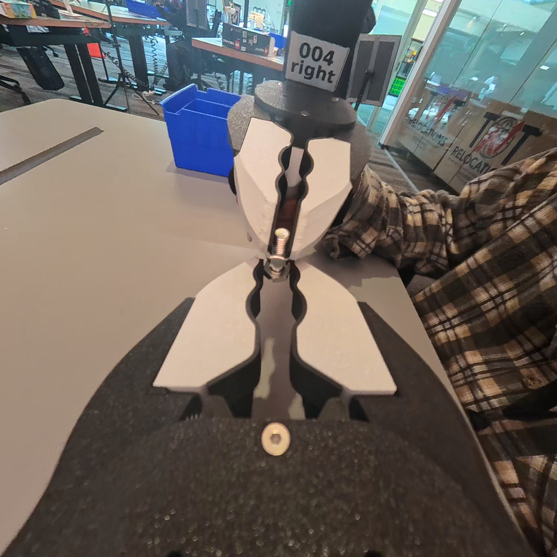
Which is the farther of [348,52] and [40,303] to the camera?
[40,303]

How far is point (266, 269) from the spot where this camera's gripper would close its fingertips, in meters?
0.023

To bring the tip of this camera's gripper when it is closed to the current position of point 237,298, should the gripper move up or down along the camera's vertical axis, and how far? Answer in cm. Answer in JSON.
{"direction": "down", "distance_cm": 1.8}

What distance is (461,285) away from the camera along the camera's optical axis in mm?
307

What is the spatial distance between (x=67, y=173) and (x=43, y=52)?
10.790 ft

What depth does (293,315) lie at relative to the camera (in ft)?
0.368

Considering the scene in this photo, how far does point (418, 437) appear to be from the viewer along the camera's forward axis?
0.054 m

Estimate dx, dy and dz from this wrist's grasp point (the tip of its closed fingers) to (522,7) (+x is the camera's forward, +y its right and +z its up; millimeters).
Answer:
(2321, 2572, 2843)

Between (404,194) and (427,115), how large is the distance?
3907mm

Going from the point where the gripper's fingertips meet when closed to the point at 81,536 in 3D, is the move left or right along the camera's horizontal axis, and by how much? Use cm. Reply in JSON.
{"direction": "left", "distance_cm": 3.1}

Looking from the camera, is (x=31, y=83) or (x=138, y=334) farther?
(x=31, y=83)

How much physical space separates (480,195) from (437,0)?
548.3cm

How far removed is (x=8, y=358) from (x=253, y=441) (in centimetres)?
24.8

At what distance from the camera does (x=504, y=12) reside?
8.589ft

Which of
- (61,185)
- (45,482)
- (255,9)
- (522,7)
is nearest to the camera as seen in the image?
(45,482)

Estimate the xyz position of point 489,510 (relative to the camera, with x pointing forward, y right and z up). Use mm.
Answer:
(44, 40, -43)

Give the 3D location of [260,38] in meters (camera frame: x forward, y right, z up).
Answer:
(1.372, -0.105, 1.407)

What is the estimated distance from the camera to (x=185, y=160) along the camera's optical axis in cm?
44.4

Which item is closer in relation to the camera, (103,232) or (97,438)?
(97,438)

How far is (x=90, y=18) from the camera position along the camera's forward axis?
201.1 cm

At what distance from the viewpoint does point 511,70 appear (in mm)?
2471

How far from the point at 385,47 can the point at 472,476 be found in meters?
1.886

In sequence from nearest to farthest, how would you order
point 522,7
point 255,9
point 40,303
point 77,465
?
point 77,465
point 40,303
point 522,7
point 255,9

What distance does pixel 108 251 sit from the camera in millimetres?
277

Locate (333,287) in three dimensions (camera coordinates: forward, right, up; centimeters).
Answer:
(10.2, 2.4, -0.4)

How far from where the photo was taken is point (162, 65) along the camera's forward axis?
379.6cm

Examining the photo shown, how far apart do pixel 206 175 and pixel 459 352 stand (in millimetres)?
498
